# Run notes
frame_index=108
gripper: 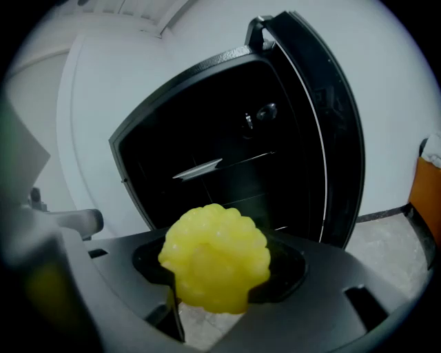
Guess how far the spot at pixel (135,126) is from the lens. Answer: About 152 mm from the camera.
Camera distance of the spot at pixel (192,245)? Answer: It's about 67 mm away.
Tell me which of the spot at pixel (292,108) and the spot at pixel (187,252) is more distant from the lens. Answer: The spot at pixel (292,108).
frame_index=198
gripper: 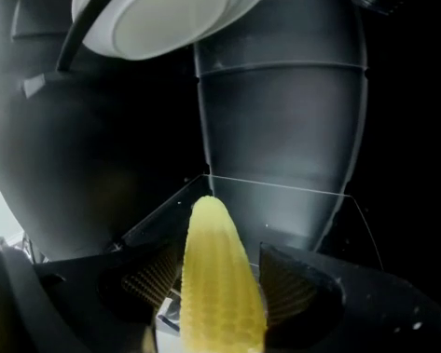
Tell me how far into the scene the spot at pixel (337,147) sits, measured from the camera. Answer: 182 mm.
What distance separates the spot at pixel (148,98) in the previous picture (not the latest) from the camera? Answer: Roughly 129 mm.
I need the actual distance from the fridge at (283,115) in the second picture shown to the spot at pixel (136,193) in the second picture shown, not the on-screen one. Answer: It comes to 252 mm.
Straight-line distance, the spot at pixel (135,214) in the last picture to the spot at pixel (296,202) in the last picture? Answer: 272 mm or so.
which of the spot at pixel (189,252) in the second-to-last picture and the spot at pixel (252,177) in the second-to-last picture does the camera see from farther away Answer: The spot at pixel (252,177) in the second-to-last picture is further.
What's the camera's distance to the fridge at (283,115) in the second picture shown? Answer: Maybe 203 mm.
